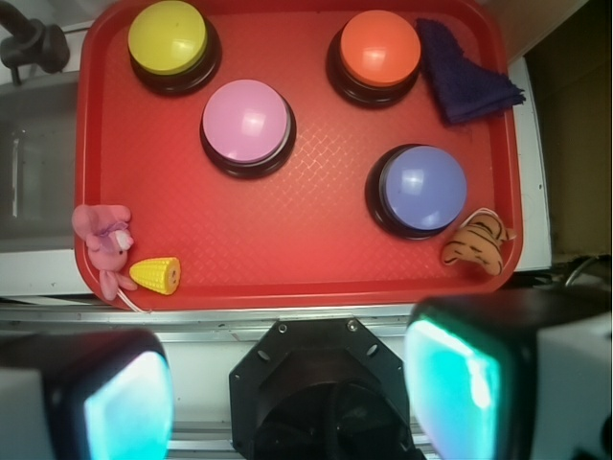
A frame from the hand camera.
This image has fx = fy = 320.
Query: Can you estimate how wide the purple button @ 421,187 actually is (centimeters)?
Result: About 7.5 cm.
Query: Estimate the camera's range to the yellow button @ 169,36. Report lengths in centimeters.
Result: Depth: 26.8 cm.
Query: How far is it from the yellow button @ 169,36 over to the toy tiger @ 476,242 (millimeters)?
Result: It's about 323 mm.
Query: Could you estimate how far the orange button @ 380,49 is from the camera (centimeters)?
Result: Around 26.6 cm.
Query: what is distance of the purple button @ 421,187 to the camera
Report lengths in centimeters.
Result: About 26.5 cm from the camera.
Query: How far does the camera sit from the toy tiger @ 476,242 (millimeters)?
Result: About 266 mm.
